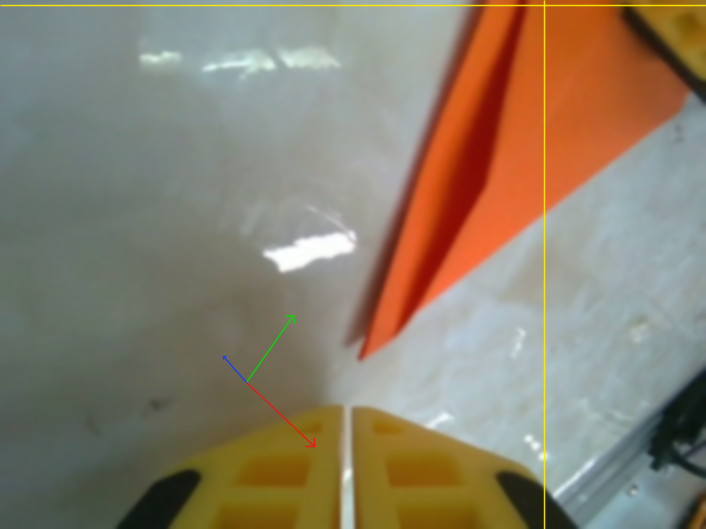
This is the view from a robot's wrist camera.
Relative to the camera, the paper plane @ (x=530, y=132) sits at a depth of 10.1 centimetres.
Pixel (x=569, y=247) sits 13.5 centimetres from the camera.
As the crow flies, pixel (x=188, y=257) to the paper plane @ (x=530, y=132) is 8.2 centimetres.
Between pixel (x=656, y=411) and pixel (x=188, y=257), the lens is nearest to pixel (x=188, y=257).
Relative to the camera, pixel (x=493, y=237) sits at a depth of 10.9 centimetres.
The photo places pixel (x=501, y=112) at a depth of 9.3 centimetres.
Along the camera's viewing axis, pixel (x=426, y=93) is 8.0 centimetres out.
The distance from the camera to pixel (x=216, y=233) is 6.7 centimetres.
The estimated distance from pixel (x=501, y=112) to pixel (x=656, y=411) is 31.1 centimetres.
